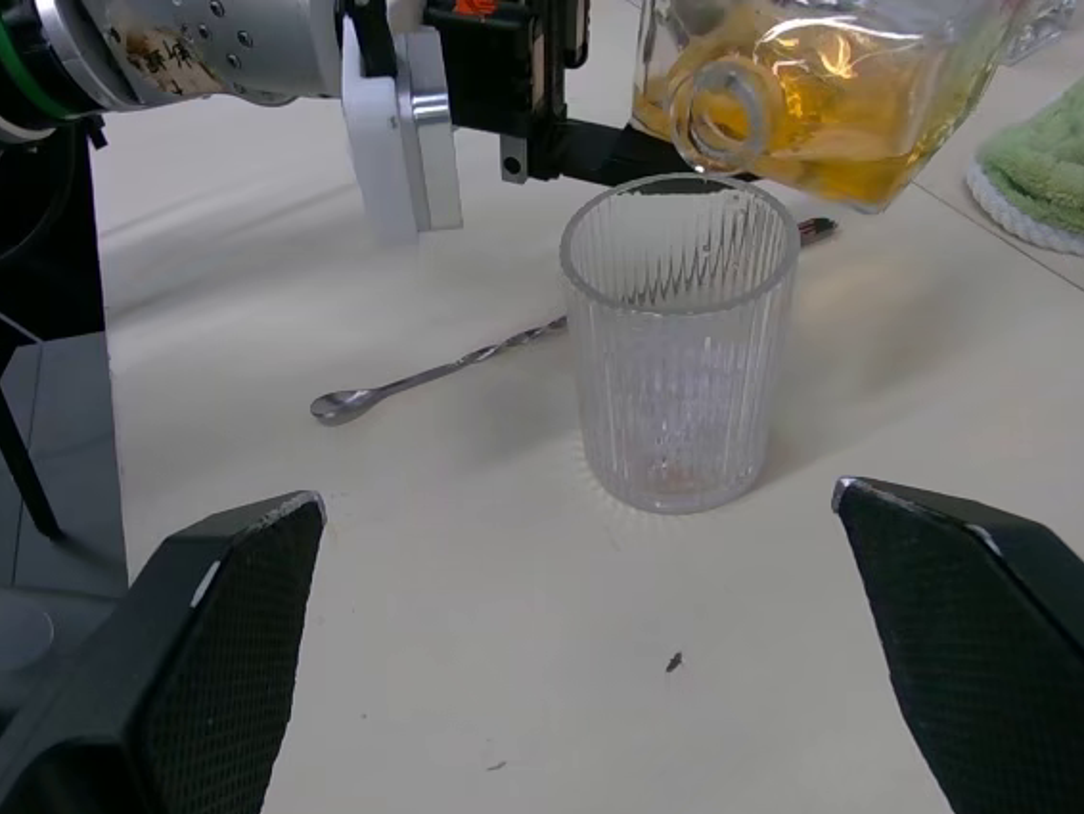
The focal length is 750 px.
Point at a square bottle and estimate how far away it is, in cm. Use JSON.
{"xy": [818, 96], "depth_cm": 20.4}
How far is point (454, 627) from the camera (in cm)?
25.0
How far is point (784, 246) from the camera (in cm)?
21.0
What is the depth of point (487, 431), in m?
0.30
